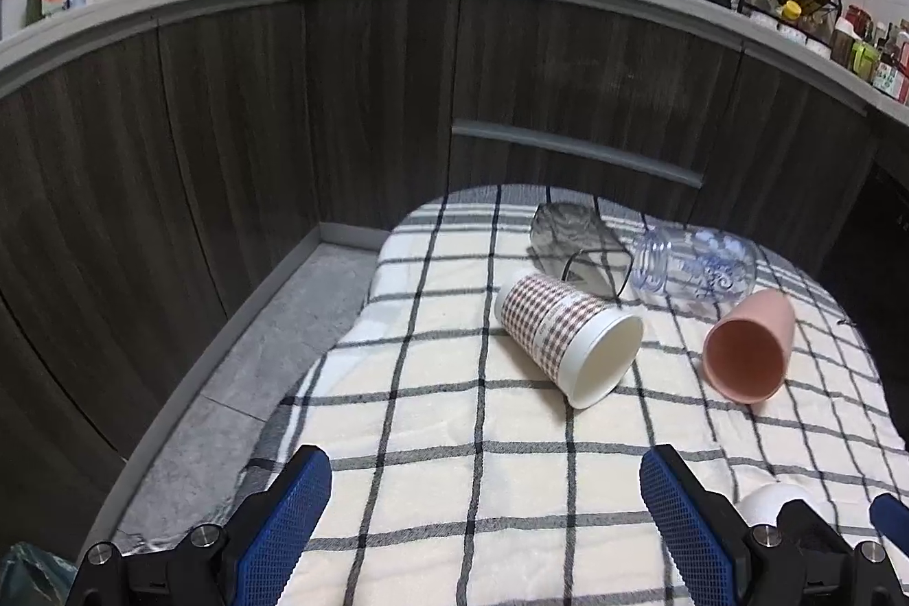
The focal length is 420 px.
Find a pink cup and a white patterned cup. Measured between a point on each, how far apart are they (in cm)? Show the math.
Pink cup: pixel (748, 350), depth ≈ 30.2 cm
White patterned cup: pixel (583, 341), depth ≈ 24.8 cm
Offset across the image ≈ 15.9 cm
Depth offset = 30.2 − 24.8 = 5.4 cm
Total distance = √(offset across the image² + depth offset²) = √(15.9² + 5.4²) = 16.8 cm
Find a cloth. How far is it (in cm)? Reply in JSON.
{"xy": [484, 595], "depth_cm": 19.0}
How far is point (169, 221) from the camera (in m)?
0.581
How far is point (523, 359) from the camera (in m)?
0.314
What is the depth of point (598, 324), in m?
0.249
